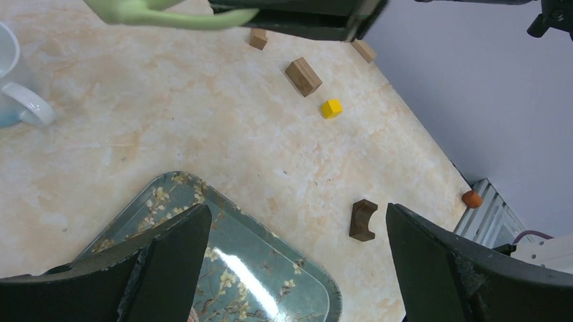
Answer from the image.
fingertips to the yellow cube under 20 cm? (yes/no) -> no
Fingertips to the green mug: how far? Roughly is fine. -> 14 cm
